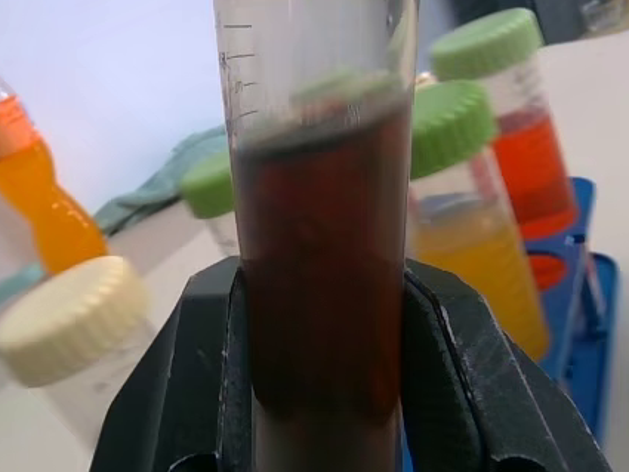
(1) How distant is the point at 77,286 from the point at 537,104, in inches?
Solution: Looks like 6.5 inches.
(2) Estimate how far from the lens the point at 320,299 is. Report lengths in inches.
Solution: 3.1 inches from the camera.
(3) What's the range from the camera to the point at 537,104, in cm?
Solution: I'd estimate 21.2 centimeters.
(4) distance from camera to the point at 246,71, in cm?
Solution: Depth: 7.4 centimeters.
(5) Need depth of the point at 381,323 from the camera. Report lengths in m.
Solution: That's 0.081 meters.
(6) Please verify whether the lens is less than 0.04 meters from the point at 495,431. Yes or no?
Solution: no
